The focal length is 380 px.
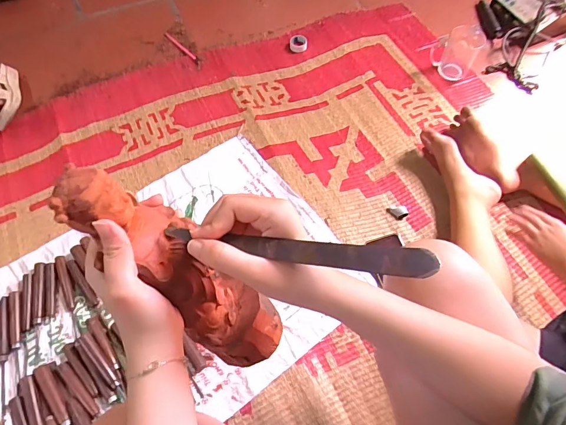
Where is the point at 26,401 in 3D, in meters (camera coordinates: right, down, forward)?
(-0.428, 0.315, 0.632)

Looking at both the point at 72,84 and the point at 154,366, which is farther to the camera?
the point at 72,84

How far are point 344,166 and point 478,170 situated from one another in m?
0.284

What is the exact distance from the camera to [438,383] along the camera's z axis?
33.1 centimetres

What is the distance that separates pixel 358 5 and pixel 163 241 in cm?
104.9

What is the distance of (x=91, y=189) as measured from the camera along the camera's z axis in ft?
0.839

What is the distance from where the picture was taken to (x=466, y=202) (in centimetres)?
73.8

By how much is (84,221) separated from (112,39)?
99.6 centimetres

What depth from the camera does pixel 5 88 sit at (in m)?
0.873

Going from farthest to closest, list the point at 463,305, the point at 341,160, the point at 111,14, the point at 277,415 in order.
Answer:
the point at 111,14, the point at 341,160, the point at 277,415, the point at 463,305

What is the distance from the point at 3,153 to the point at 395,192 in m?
0.894

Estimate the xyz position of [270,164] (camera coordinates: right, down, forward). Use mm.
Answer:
(-27, -108, 854)

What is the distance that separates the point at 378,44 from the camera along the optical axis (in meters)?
1.011

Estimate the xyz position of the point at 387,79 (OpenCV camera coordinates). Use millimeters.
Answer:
(262, -334, 952)

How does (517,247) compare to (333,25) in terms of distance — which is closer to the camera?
(517,247)

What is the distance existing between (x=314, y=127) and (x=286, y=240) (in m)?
0.667

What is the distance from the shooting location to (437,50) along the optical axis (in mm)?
931

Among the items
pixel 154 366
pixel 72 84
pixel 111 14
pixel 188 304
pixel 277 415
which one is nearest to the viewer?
pixel 154 366

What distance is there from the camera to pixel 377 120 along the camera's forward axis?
0.904m

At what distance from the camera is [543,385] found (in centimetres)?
28.1

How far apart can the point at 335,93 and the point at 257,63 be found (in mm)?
224

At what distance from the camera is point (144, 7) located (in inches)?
42.95
